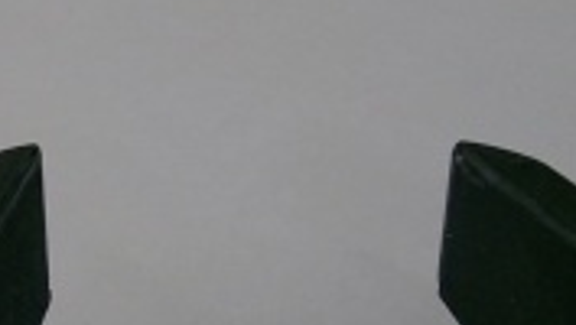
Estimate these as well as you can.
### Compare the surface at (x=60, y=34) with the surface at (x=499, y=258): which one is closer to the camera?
The surface at (x=499, y=258).

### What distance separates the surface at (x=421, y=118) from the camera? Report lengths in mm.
About 229 mm.

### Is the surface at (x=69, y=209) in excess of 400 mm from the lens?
Nope.

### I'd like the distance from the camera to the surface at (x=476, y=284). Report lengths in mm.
About 97 mm.

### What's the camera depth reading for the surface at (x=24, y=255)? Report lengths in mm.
About 84 mm.

